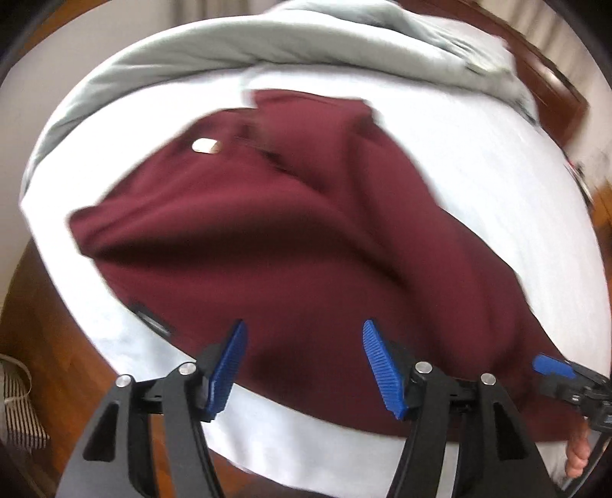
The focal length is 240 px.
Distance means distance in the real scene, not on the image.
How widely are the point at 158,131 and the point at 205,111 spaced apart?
70mm

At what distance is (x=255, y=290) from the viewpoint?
0.170m

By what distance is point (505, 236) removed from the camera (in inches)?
10.60

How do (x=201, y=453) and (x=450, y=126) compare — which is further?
(x=450, y=126)

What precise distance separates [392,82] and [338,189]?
49.4cm

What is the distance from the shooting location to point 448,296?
0.170 metres

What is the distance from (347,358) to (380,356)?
79mm

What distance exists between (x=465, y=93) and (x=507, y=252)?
78.7 centimetres

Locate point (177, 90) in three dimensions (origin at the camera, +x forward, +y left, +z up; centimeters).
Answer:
(27.0, 20.8, 27.7)

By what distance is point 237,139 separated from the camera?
0.213 metres

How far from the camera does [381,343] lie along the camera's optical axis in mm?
95

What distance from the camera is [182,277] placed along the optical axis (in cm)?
16.8

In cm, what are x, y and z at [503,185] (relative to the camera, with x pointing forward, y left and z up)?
(34.5, -41.0, 15.6)

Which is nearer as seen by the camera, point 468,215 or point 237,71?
point 468,215

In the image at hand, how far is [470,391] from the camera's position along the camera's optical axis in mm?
61

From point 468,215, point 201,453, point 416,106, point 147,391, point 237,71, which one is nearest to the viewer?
point 201,453

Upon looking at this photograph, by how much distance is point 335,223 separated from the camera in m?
0.180
